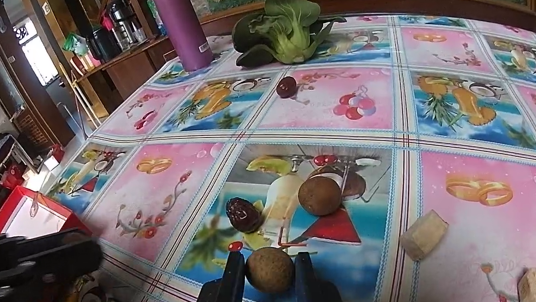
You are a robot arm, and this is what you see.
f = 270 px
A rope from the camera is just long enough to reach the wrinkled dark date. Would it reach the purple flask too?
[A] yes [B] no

B

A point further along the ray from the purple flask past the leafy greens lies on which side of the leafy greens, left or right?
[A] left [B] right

B

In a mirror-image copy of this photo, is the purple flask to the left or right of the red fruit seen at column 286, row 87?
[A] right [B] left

A

